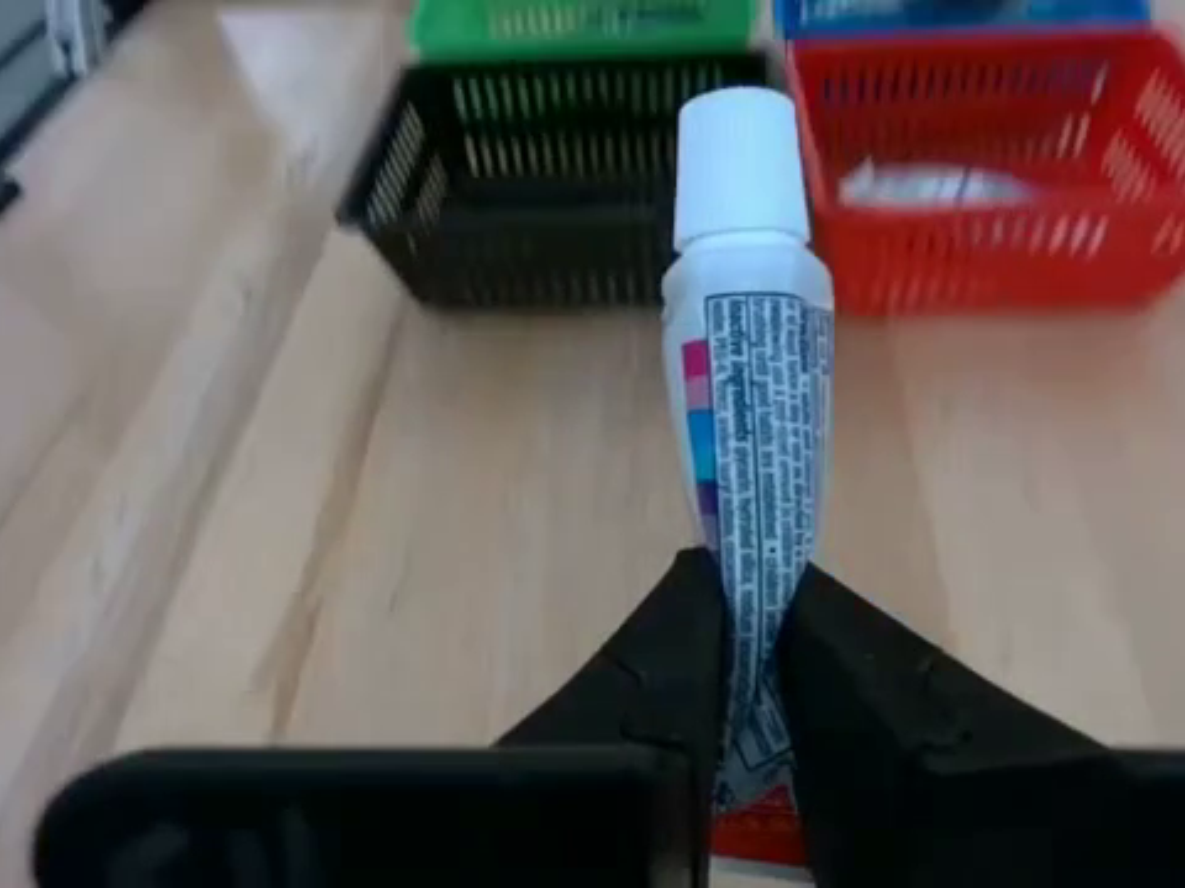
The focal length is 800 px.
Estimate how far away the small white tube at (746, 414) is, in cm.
10.0
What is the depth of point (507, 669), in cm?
22.4
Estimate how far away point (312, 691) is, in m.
0.22
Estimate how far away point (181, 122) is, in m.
0.41
